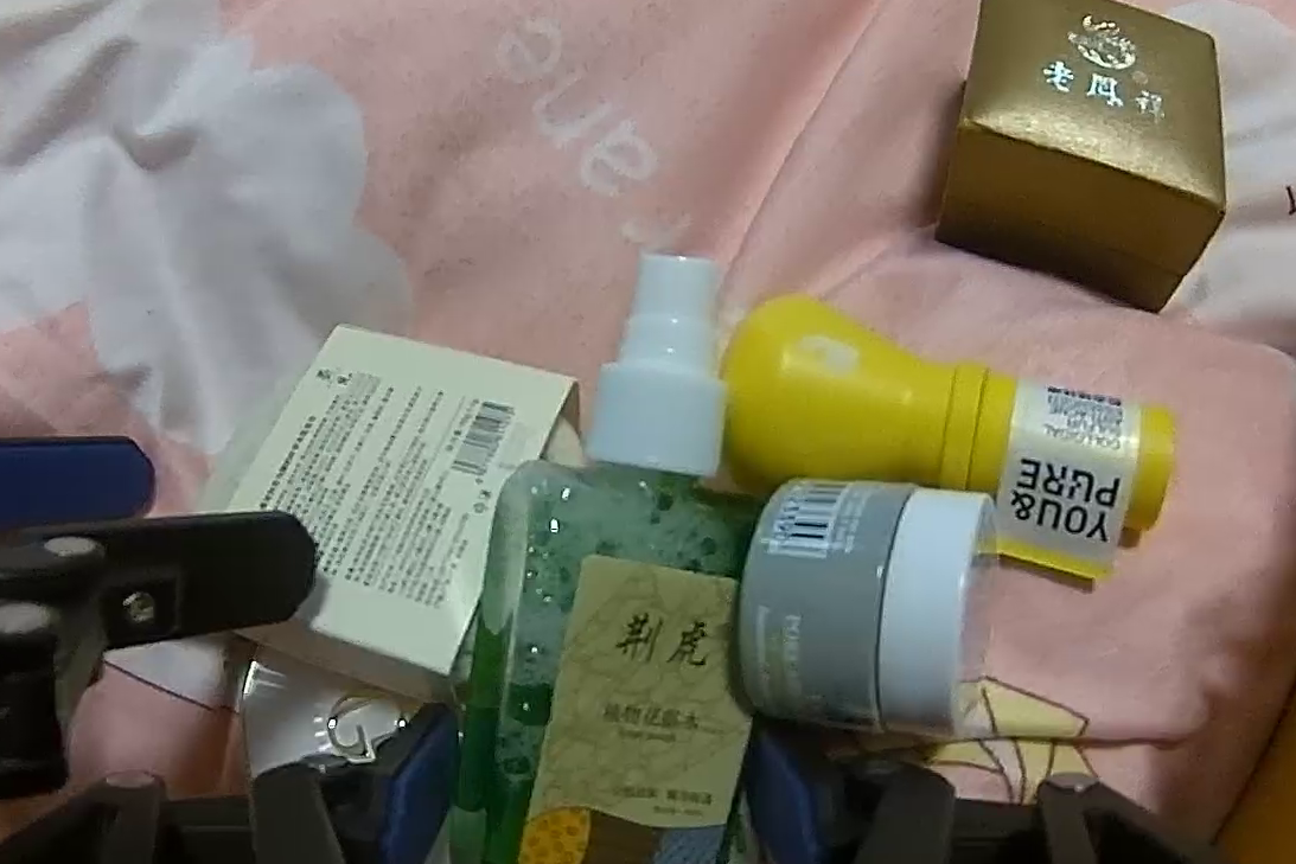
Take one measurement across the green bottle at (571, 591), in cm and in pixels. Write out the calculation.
Actual size ~ 4.0 cm
Edge pixels: (484, 582), (734, 610)
Apparent size = sqrt((734 - 484)**2 + (610 - 582)**2) = 252 px
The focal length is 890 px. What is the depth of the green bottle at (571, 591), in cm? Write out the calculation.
Distance from the camera = focal length * actual size / apparent size = 890 * 4.0 / 252 = 14.1 cm
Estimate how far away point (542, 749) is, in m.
0.134
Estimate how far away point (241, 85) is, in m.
0.182
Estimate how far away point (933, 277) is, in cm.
17.8
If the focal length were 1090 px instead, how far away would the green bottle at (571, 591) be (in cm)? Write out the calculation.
Distance from the camera = focal length * actual size / apparent size = 1090 * 4.0 / 252 = 17.3 cm
